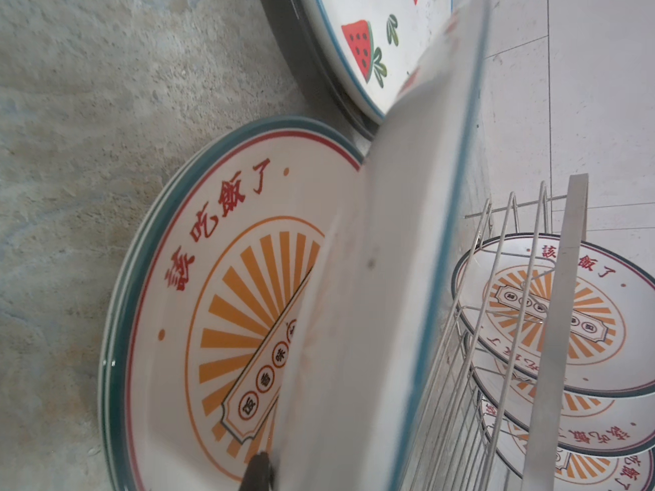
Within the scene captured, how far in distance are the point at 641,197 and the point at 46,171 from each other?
687 millimetres

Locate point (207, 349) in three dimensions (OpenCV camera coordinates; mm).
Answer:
(-49, 39, 126)

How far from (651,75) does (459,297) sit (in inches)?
13.98

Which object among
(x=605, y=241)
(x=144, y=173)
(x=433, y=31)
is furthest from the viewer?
(x=605, y=241)

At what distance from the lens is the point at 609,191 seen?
56.1cm

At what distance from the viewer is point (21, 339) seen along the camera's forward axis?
0.284 ft

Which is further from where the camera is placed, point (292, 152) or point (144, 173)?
point (292, 152)

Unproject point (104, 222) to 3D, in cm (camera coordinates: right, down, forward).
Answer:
(-7.9, -0.8, 10.8)

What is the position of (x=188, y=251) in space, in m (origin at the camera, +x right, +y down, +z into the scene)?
(-0.050, 0.002, 0.114)

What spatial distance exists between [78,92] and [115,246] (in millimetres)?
48

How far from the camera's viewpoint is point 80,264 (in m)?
0.10

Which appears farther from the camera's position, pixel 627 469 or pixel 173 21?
pixel 627 469

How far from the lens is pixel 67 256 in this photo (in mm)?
98

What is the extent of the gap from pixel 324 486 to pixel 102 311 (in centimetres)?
9.5

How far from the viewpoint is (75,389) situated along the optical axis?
9.8 cm

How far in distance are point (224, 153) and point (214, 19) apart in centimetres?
7.1

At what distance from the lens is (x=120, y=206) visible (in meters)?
0.11

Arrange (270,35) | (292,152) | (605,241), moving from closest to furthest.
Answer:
(292,152) < (270,35) < (605,241)

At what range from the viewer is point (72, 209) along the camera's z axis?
0.10 meters

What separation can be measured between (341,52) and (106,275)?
0.461 ft

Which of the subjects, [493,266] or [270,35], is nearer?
[270,35]

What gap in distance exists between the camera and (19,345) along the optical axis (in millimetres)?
86

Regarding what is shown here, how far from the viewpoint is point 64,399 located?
0.10 m
